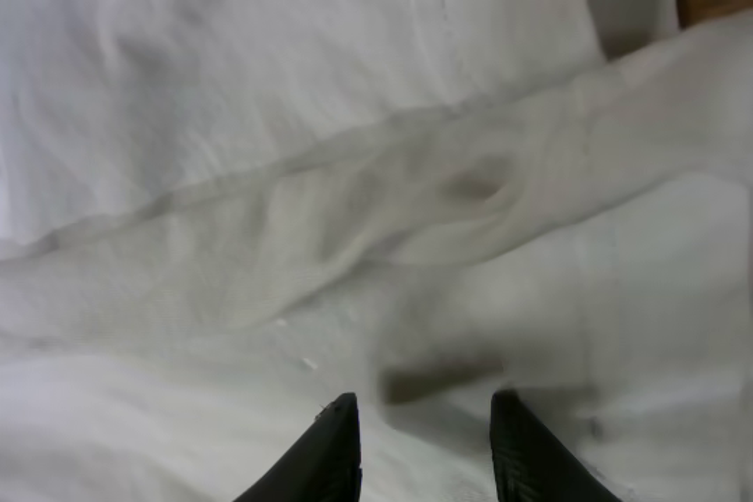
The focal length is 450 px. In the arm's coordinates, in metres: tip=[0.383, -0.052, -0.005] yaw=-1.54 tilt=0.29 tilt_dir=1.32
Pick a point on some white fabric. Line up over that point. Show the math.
White fabric: pixel (159, 389)
Where the gripper would land: (442, 398)
Error right in the picture ≈ -0.079 m
Error up in the picture ≈ -0.014 m
Picture right, in the arm's axes = (cos(yaw), sin(yaw)) = (cos(-1.54), sin(-1.54)) = (0.031, -1.000)
Picture up, in the arm's axes = (-sin(yaw), cos(yaw)) = (1.000, 0.031)
Move = error right × picture right + error up × picture up = -0.079 × (0.031, -1.000) + (-0.014) × (1.000, 0.031) = (-0.016, 0.079) m
New position = tip + move = (0.383, -0.052) + (-0.016, 0.079) = (0.367, 0.027) m
Length of the move = √((-0.016)² + 0.079²) = 0.081 m
Already lined up (within 0.02 m)? 0.081 ≥ 0.02, so no
